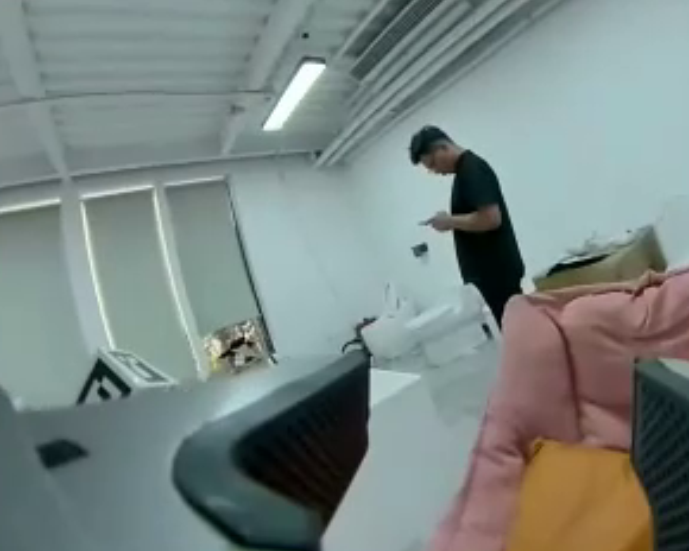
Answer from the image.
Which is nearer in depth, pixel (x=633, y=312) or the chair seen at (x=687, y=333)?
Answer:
For pixel (x=633, y=312) versus the chair seen at (x=687, y=333), closer to the camera is the chair seen at (x=687, y=333).
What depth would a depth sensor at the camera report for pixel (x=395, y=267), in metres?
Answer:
Judging by eye, pixel (x=395, y=267) is 4.61 metres from the camera.
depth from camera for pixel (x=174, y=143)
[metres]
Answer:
From the viewpoint of this photo, pixel (x=174, y=143) is 3.97 metres away.
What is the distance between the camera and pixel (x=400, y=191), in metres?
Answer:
Pixel (x=400, y=191) has a depth from the camera of 4.10 metres.
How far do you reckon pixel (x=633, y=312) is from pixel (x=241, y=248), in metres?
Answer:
Pixel (x=241, y=248) lies at a distance from pixel (x=633, y=312) of about 4.31 metres.
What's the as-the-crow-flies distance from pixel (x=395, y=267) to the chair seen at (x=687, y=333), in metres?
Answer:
In the real scene, pixel (x=395, y=267) and the chair seen at (x=687, y=333) are separated by 4.19 metres, point to point.
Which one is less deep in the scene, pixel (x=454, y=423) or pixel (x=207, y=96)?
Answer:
When pixel (x=454, y=423) and pixel (x=207, y=96) are compared by distance to the camera, the closer is pixel (x=454, y=423).
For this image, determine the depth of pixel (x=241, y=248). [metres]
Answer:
The camera depth at pixel (x=241, y=248) is 4.46 metres.
